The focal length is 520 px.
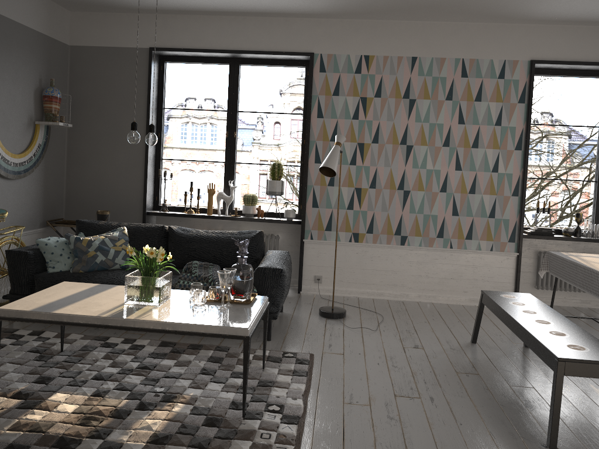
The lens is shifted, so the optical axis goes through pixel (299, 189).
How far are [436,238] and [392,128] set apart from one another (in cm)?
127

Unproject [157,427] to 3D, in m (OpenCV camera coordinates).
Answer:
(-0.72, 1.21, 2.63)

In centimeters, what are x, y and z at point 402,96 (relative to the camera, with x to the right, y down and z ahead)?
(111, -100, 555)

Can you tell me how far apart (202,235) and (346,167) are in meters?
1.79

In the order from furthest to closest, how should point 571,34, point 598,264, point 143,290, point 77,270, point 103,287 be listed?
point 571,34
point 77,270
point 598,264
point 103,287
point 143,290

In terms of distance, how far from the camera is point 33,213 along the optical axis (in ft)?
17.5

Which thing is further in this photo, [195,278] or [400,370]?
[195,278]

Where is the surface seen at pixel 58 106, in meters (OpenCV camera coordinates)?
(-2.50, -0.86, 5.36)

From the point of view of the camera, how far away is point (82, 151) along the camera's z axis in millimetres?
5876

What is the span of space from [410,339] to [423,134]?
88.4 inches

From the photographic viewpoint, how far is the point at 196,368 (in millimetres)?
3422

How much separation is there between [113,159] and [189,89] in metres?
32.6

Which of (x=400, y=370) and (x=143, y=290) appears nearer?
(x=143, y=290)

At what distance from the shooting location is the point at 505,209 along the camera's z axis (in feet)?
18.0

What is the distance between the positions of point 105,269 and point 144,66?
246 centimetres

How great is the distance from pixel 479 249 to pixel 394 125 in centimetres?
161

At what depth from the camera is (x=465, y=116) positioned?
216 inches

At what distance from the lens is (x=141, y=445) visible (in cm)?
246

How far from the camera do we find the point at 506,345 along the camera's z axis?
4.27m

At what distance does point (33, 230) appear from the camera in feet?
17.4

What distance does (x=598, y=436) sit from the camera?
2826 mm

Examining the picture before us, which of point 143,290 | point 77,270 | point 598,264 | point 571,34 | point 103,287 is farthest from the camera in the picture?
point 571,34

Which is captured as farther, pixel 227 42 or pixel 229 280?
pixel 227 42
